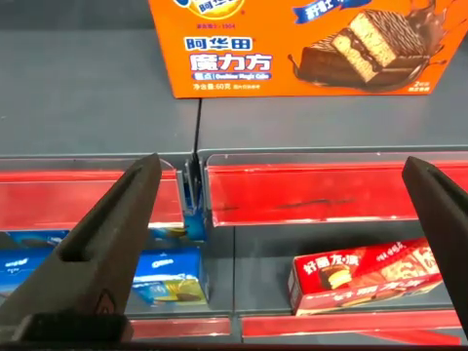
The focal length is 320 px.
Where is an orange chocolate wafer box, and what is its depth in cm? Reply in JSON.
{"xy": [312, 44], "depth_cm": 18.7}
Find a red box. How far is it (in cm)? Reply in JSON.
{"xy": [370, 273], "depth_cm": 45.2}
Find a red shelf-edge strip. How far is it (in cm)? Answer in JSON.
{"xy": [341, 190], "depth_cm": 19.6}
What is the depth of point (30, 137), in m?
0.195
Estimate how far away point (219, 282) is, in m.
0.549
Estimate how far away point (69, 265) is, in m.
0.073
